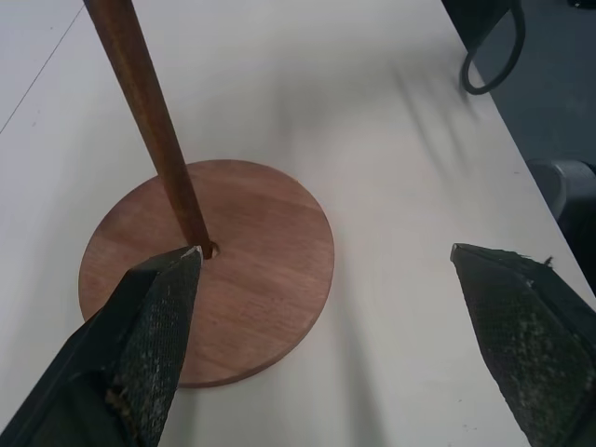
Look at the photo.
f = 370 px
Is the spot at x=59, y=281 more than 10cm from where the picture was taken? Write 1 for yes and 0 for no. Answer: 1
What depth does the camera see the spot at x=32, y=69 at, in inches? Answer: It's roughly 13.2in from the lens.
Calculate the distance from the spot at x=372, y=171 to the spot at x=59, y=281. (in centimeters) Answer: That's roughly 20.3cm.
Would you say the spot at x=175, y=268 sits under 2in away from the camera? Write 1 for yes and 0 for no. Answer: 0
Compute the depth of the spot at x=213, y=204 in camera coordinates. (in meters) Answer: 0.224m, roughly.
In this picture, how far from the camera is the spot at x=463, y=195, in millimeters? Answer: The depth is 236mm.
